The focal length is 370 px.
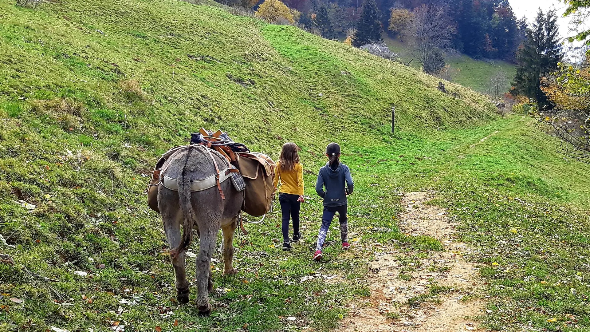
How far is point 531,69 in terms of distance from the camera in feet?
158

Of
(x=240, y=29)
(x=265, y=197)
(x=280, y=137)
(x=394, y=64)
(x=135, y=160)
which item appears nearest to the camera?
(x=265, y=197)

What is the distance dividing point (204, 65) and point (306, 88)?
9.86 m

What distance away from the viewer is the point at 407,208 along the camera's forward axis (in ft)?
40.4

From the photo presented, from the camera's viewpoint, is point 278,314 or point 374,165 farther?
point 374,165

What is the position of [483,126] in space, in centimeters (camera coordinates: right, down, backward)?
(1892, -393, -3694)

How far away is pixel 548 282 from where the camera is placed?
6301mm

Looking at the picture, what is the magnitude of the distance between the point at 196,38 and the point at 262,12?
43537 mm

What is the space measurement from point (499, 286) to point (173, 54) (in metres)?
21.4

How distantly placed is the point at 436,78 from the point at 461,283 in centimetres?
4510

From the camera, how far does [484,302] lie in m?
5.61

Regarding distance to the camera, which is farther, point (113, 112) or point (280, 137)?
point (280, 137)

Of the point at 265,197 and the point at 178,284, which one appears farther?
the point at 265,197

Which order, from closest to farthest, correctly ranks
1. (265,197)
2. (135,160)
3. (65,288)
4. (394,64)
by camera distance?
(65,288), (265,197), (135,160), (394,64)

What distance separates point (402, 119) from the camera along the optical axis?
3062cm

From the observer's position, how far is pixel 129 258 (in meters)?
6.46

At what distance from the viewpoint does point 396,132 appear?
1109 inches

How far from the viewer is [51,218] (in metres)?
6.21

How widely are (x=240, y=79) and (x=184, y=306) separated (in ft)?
65.5

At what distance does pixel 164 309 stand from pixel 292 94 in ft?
77.0

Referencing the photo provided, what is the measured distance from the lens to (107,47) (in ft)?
61.3

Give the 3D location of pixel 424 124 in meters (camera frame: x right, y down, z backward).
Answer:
(11.02, -3.53, -31.45)

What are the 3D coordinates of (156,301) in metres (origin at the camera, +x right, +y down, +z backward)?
(-2.09, 2.05, -5.59)
